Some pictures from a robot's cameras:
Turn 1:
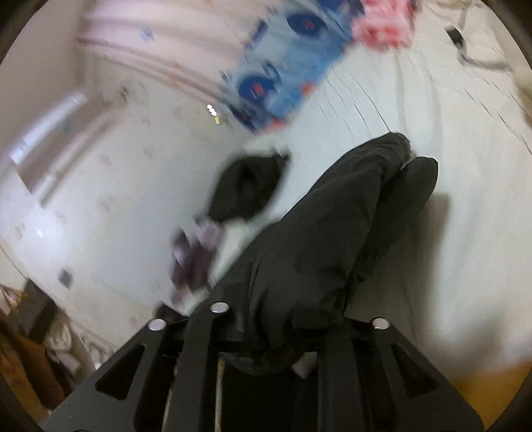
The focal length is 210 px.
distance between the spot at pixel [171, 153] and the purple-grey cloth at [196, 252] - 96.2 cm
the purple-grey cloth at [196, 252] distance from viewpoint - 84.3 cm
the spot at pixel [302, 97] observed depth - 99.3 cm
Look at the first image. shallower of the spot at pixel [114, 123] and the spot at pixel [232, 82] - The spot at pixel [232, 82]
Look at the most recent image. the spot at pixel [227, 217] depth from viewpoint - 95.8 cm
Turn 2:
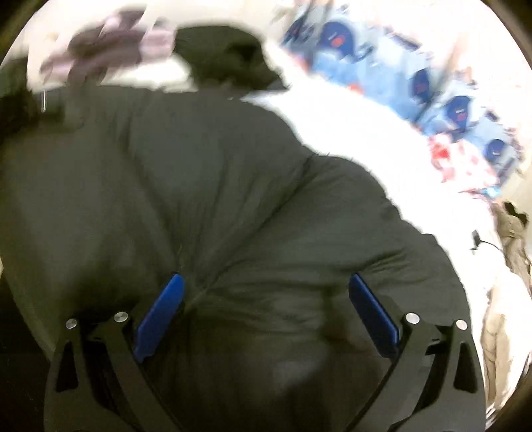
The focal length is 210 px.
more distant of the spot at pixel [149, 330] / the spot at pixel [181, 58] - The spot at pixel [181, 58]
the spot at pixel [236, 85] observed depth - 52.2 cm
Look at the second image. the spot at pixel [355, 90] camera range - 79.1 cm
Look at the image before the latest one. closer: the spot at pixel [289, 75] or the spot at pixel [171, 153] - The spot at pixel [289, 75]
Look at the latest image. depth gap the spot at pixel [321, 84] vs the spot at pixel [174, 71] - 22.7 cm
